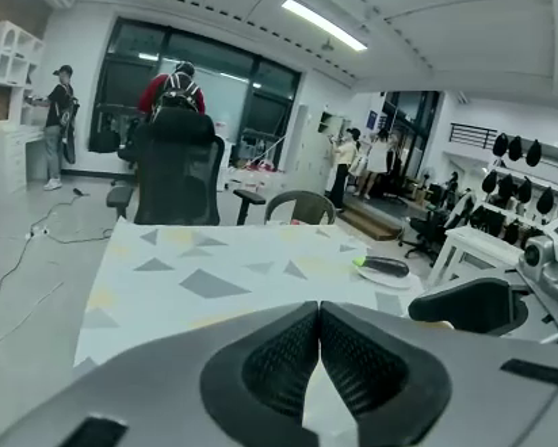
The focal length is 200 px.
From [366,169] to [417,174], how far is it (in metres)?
1.970

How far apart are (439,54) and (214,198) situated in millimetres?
3317

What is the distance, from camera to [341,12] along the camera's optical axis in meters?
1.691

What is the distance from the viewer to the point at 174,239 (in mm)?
475

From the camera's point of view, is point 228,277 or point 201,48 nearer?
point 228,277

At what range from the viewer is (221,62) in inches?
117.24

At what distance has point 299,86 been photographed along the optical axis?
347.5 centimetres

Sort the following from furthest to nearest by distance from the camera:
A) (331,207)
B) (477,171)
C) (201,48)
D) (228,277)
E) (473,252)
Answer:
(477,171), (201,48), (331,207), (473,252), (228,277)

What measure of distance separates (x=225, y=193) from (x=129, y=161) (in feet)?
5.070

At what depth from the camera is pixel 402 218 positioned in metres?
3.275

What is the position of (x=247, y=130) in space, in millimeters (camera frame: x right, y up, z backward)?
(-643, 1736, -3668)

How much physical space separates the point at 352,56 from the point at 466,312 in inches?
159.08

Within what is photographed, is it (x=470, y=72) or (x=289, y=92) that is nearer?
(x=470, y=72)

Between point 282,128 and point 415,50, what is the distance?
2.767m

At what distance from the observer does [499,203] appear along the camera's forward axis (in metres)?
1.354

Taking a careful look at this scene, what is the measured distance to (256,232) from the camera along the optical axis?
0.605 meters

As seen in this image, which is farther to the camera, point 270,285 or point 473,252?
point 473,252

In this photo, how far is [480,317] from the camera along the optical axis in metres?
0.128

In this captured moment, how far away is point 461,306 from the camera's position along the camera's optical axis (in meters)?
0.142

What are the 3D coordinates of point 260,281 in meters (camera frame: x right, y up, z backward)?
(-0.037, -0.114, -0.408)

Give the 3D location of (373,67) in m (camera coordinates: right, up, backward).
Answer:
(1.602, 2.814, -2.788)

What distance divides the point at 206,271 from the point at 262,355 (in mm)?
363

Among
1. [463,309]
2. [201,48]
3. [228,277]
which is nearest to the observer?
[463,309]
